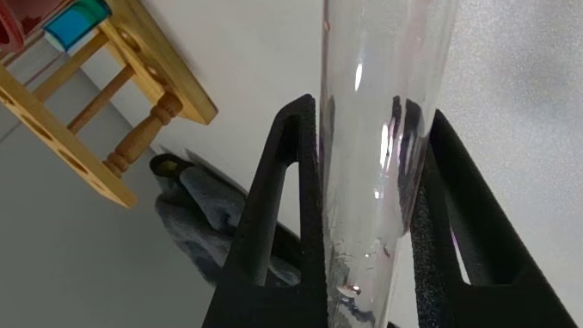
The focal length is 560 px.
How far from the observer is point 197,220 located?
53.1 centimetres

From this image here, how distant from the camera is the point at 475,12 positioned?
0.165m

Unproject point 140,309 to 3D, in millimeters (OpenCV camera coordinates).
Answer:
(-180, 174, 683)

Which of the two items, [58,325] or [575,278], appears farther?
[58,325]

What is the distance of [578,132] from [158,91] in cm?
27.8

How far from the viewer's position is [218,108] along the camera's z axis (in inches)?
14.72

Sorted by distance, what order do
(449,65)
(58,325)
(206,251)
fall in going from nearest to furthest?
1. (449,65)
2. (206,251)
3. (58,325)

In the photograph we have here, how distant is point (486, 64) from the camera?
7.07 inches

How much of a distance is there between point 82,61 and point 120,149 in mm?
63

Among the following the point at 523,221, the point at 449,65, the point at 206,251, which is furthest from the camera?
the point at 206,251

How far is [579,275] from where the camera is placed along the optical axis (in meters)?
0.250

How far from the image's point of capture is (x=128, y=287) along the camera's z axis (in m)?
0.661

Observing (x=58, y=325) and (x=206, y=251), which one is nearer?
(x=206, y=251)

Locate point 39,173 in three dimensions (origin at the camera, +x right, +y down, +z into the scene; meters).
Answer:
(-0.241, 0.008, 0.542)

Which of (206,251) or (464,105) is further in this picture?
(206,251)

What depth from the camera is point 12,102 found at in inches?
11.74

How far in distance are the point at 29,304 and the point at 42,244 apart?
0.210 feet

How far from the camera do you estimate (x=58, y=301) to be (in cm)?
59.7

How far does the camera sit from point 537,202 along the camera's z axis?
0.737 ft

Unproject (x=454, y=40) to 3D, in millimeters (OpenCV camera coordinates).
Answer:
(54, -41, 180)

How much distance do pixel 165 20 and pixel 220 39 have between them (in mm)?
46

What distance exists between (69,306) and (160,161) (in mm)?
189
